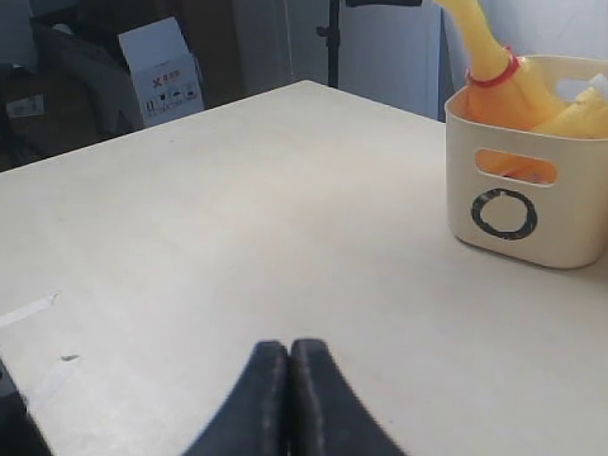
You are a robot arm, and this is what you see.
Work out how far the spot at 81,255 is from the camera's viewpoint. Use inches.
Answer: 27.9 in.
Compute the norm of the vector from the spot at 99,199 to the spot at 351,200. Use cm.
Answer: 33.6 cm.
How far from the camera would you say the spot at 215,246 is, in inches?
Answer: 27.7 in.
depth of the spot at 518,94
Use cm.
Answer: 60.8 cm.
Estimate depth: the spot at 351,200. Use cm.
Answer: 77.4 cm.
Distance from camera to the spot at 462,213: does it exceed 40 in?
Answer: No.
